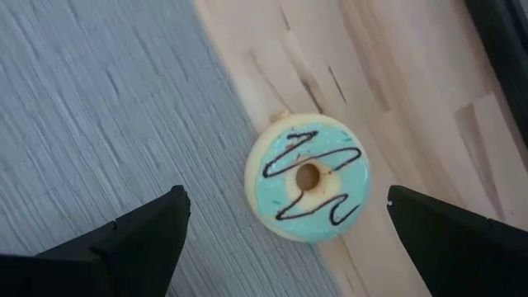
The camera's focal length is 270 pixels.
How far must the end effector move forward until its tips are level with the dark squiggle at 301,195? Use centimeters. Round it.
5 cm

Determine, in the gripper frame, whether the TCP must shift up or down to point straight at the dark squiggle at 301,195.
down

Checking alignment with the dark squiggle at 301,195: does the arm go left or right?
right

